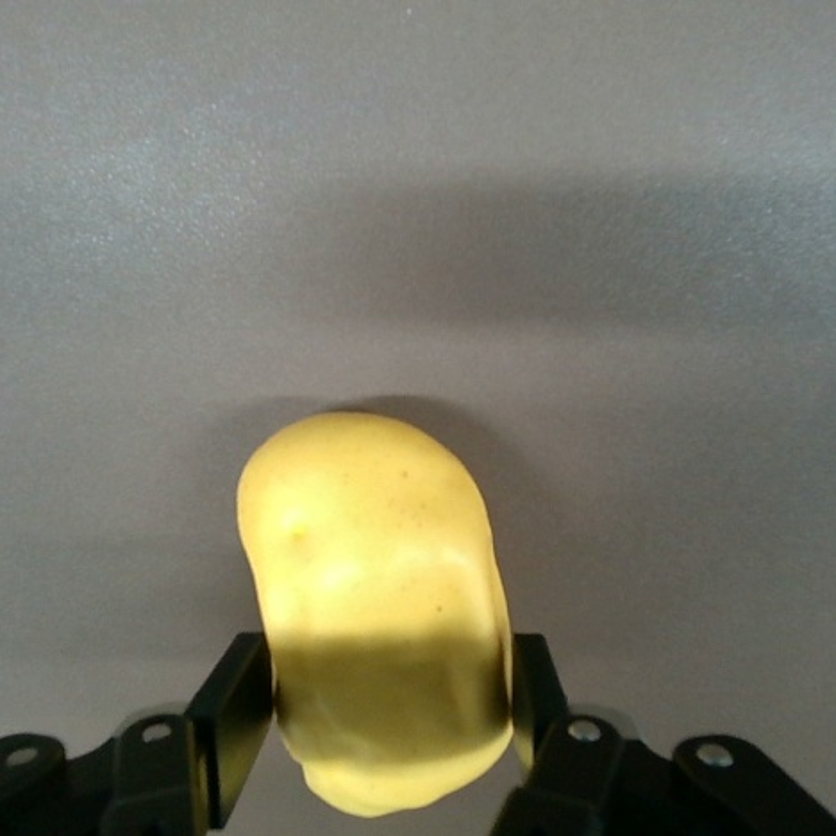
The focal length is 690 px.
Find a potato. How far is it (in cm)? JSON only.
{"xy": [363, 518], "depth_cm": 14.2}
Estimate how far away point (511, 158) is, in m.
0.147
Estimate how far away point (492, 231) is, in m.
0.151
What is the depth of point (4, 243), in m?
0.150
